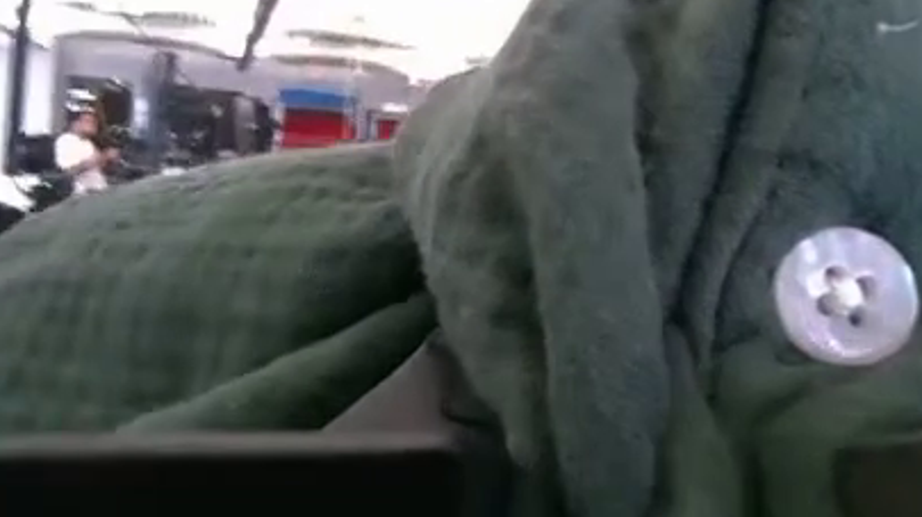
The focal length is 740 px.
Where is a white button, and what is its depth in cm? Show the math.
Pixel: (841, 297)
Opposite edges: (775, 296), (916, 296)
Span in pixels = 916 − 775 = 141 px
Physical span ≈ 1.4 cm
Depth = focal length × physical span ÷ span in pixels = 740 × 1.4 ÷ 141 = 7.3 cm
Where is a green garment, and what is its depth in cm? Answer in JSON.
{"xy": [563, 395], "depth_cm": 6.7}
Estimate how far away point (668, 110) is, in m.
0.076
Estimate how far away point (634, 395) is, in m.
0.066
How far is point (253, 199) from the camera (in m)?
0.111
